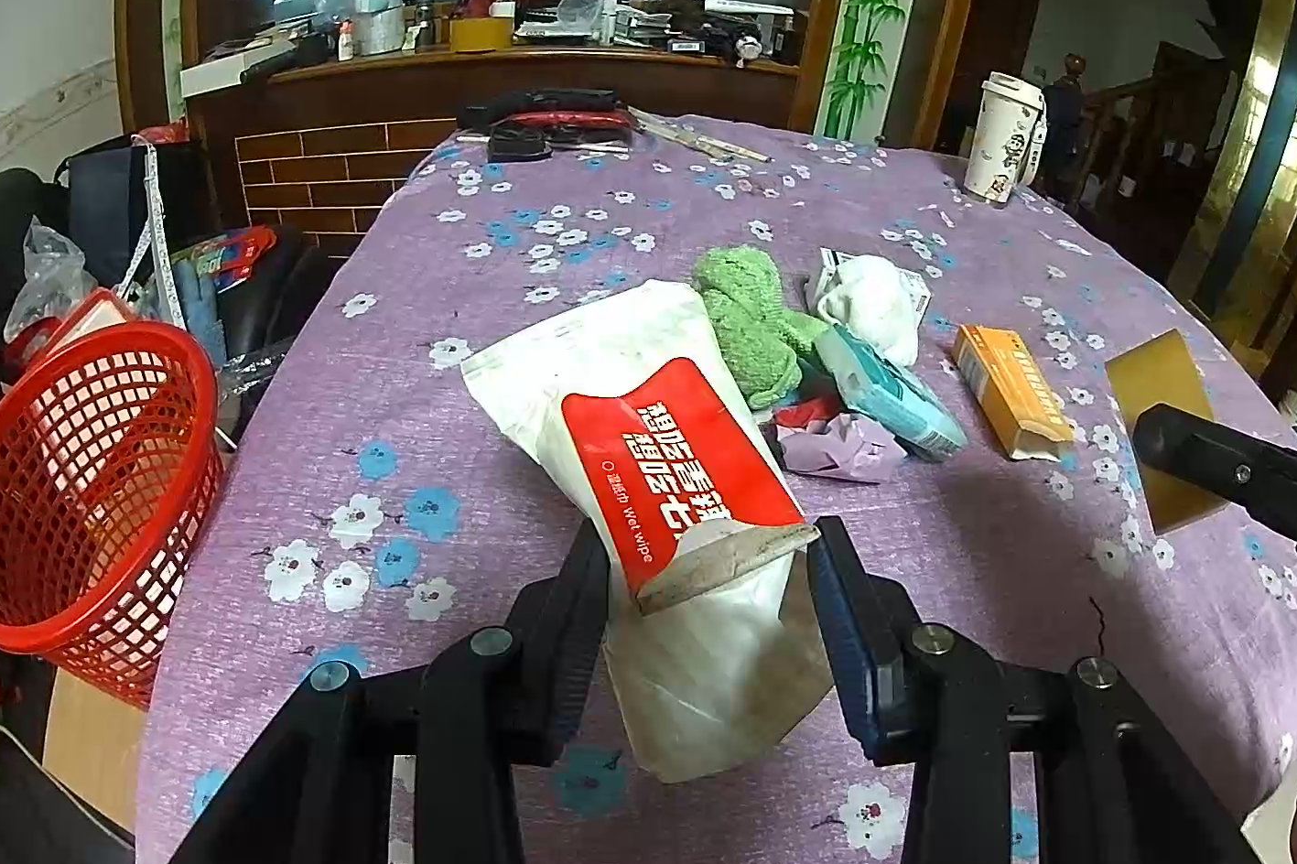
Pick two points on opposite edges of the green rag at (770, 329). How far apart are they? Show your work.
Real size ≈ 7.5 cm
Opposite edges: (729, 248), (798, 384)
Size in the image = √((798 − 729)² + (384 − 248)²) = 153 px
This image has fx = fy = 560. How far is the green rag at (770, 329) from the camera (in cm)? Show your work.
Distance = focal length × real size / size in the image = 560 × 7.5 / 153 = 27.5 cm
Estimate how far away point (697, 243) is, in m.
0.42
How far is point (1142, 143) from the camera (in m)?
2.36
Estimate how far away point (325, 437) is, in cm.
21.5
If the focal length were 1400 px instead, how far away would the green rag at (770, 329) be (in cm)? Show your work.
Distance = focal length × real size / size in the image = 1400 × 7.5 / 153 = 68.6 cm
